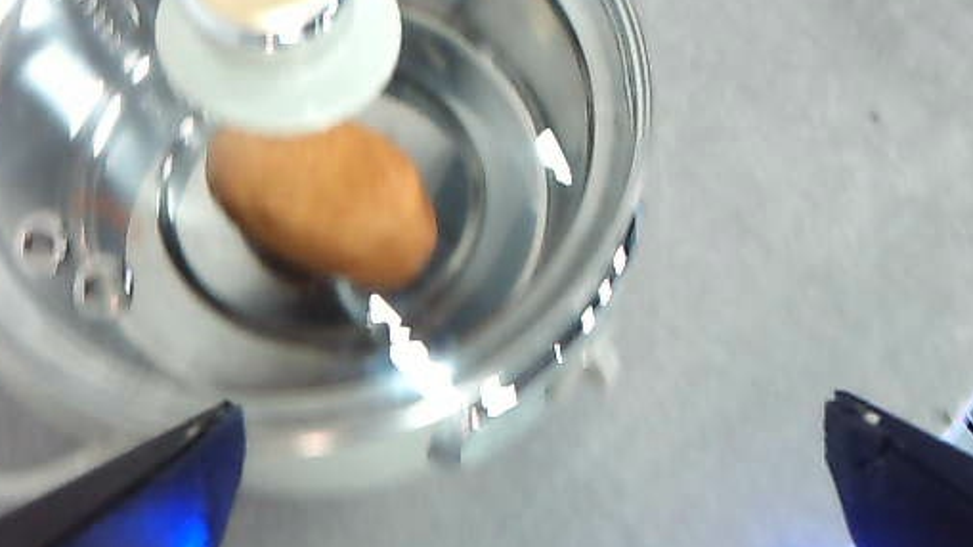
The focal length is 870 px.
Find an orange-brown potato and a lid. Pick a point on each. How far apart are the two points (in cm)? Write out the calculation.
Orange-brown potato: pixel (333, 201), depth ≈ 30.9 cm
Lid: pixel (14, 243), depth ≈ 27.8 cm
Difference across the image ≈ 9.5 cm
Depth difference = 30.9 − 27.8 = 3.1 cm
Total distance = √(difference across the image² + depth difference²) = √(9.5² + 3.1²) = 10.0 cm
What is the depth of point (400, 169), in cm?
32.1
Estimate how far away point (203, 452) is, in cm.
9.6
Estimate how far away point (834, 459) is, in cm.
11.1
